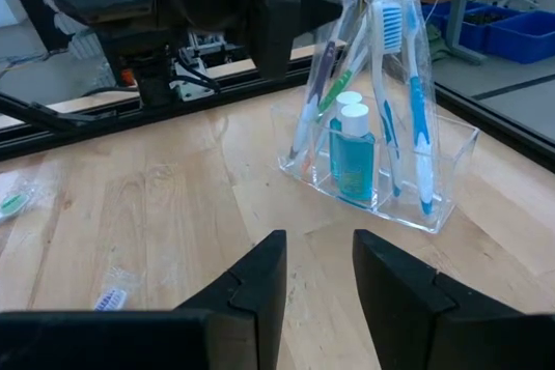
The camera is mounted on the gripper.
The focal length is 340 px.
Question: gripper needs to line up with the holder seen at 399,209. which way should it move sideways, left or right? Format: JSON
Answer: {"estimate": "right"}

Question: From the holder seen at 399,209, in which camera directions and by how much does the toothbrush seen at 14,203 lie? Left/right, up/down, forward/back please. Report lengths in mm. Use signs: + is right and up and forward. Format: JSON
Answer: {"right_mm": -419, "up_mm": 1, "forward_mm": 75}

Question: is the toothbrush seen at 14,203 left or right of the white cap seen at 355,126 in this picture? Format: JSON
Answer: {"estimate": "left"}

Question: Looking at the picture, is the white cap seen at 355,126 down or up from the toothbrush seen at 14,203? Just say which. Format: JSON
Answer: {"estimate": "up"}

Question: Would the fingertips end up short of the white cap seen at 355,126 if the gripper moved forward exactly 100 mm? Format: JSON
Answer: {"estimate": true}

